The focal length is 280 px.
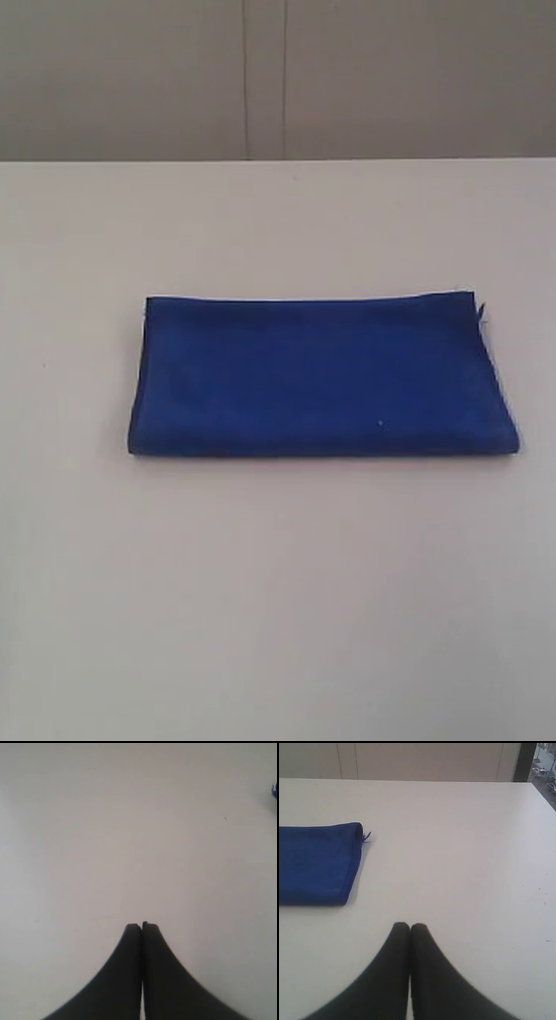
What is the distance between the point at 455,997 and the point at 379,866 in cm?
36.3

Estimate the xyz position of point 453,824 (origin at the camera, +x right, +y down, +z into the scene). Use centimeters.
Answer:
(6.7, -10.9, 53.6)

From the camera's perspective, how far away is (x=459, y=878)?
1.338 feet

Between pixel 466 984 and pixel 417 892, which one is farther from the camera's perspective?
pixel 417 892

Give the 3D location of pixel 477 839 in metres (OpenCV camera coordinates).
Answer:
(0.105, -0.073, 0.495)

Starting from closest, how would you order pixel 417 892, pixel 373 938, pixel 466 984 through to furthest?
pixel 466 984 < pixel 373 938 < pixel 417 892

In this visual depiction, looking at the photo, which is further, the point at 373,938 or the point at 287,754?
the point at 287,754

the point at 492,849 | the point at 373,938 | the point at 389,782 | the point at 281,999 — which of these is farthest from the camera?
the point at 389,782

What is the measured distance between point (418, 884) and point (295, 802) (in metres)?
0.357

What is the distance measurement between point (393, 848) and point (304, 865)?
0.458 feet

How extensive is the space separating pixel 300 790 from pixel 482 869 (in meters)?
0.450

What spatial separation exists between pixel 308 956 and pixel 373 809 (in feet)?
1.171

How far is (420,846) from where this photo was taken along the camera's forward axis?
470mm

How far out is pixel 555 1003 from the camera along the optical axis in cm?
27.2

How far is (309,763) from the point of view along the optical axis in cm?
75.0

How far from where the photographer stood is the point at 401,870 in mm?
417

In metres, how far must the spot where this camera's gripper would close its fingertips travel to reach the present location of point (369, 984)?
0.048

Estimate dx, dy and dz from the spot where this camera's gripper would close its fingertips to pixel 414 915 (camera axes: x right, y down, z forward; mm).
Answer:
(0, 14, 228)

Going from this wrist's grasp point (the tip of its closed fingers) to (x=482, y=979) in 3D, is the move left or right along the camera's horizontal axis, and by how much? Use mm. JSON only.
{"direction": "right", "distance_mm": 68}

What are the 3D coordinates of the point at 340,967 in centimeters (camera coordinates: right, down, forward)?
(-7.8, 8.6, 28.8)

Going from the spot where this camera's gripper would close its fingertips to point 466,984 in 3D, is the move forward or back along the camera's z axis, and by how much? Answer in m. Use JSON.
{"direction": "back", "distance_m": 0.047}

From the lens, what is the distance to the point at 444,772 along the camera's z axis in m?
0.784

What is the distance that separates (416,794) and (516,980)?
0.470 metres

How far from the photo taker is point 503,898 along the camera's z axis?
38.0cm

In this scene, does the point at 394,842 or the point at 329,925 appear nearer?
the point at 329,925

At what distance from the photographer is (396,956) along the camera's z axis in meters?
0.088

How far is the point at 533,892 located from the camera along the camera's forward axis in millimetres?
391
